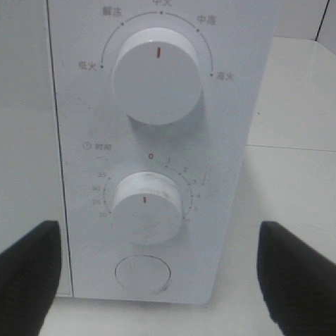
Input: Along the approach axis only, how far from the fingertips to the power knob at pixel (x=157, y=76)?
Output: Approximately 4.0 cm.
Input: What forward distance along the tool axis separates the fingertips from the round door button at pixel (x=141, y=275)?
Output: Approximately 8.5 cm.
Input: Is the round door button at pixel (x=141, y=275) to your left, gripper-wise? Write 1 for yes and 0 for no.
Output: 1
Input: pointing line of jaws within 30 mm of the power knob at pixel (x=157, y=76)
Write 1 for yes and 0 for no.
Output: 0
